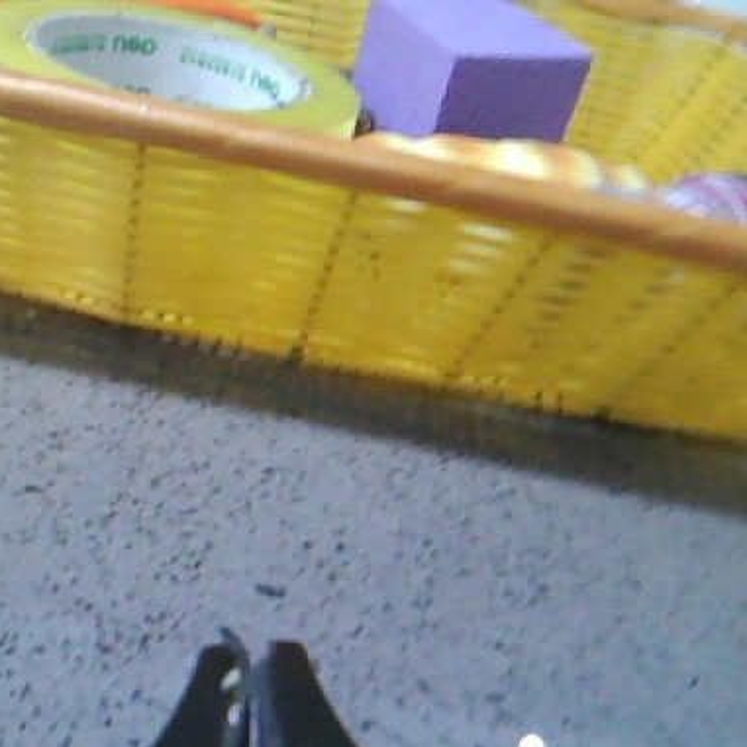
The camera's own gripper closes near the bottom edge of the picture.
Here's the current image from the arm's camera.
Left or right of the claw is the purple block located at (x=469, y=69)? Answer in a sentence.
To grasp the purple block located at (x=469, y=69), the jaws have to slide right.
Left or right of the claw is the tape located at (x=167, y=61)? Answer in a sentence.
To grasp the tape located at (x=167, y=61), the jaws have to slide left.
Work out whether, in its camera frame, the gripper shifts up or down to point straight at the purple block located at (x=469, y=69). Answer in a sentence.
To be aimed dead at the purple block located at (x=469, y=69), I should move in my camera view up.
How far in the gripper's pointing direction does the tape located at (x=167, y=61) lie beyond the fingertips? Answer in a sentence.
The approach-axis offset between the TCP and the tape located at (x=167, y=61) is 239 millimeters.
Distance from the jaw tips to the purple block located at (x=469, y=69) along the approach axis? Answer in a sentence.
In the gripper's forward direction, the gap from the tips to the purple block located at (x=469, y=69) measures 257 millimeters.
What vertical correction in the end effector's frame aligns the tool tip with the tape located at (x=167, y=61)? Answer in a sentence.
In gripper coordinates, the vertical correction needed to align with the tape located at (x=167, y=61) is 79 millimeters up.
